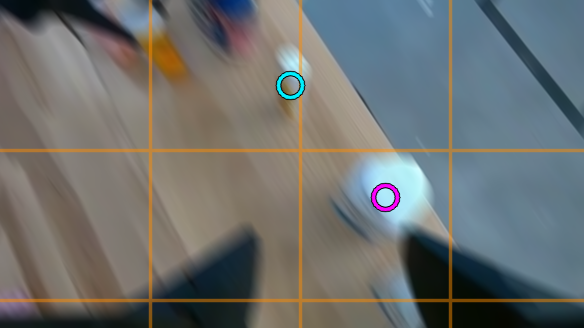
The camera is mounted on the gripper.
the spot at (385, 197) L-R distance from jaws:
Right by 3.7 centimeters
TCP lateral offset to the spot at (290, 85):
Left by 2.1 centimeters
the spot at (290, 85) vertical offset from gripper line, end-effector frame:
Up by 3.9 centimeters
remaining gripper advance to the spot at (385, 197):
8.6 centimeters
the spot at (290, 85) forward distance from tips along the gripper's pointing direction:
15.2 centimeters
